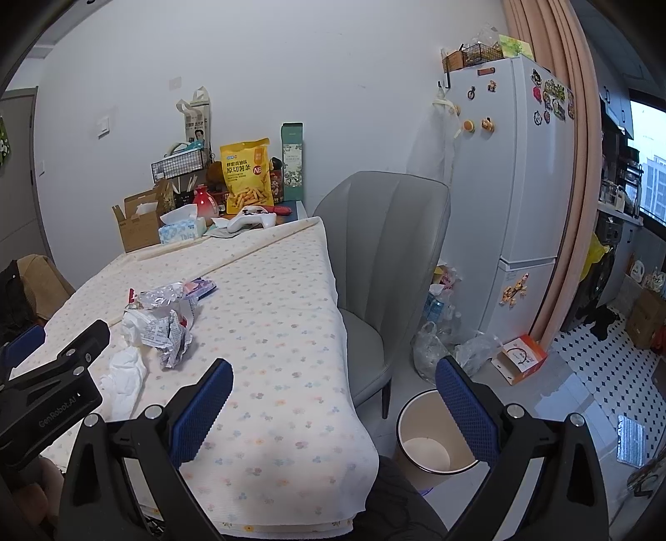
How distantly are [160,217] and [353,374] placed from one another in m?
0.772

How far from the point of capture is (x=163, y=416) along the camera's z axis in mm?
62

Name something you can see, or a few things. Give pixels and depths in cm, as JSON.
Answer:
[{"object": "waste bin", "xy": [432, 437], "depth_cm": 65.9}]

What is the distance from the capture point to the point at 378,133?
105.2cm

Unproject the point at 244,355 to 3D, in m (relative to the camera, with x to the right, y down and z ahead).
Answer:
(-0.111, 0.087, 0.298)

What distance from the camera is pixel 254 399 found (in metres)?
0.241

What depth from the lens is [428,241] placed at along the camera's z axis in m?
0.536

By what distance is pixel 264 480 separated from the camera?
165 mm

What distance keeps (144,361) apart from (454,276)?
129.4cm

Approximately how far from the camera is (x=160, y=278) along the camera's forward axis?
0.478m

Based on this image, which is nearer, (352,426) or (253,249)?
(352,426)

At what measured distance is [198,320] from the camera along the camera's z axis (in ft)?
1.176

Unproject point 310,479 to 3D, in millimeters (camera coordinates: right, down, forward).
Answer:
(-18, 161, 168)

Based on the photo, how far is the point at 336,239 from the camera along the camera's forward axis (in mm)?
823

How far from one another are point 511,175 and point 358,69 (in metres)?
0.826

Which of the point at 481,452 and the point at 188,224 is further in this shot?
the point at 188,224

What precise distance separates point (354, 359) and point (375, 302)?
0.627 feet

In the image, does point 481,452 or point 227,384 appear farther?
point 227,384
